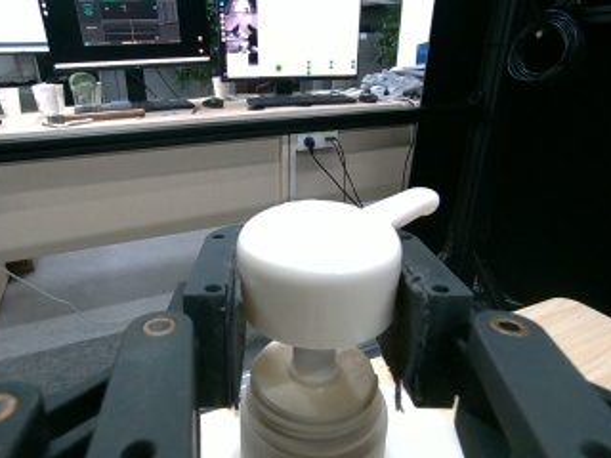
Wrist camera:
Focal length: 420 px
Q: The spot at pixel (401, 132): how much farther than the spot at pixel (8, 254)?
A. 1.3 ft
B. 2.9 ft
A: A. 1.3 ft
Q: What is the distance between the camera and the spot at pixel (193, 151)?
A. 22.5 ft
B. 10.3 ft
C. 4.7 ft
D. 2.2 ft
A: C. 4.7 ft
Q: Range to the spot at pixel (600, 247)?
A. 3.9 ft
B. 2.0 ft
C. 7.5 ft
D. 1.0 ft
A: A. 3.9 ft
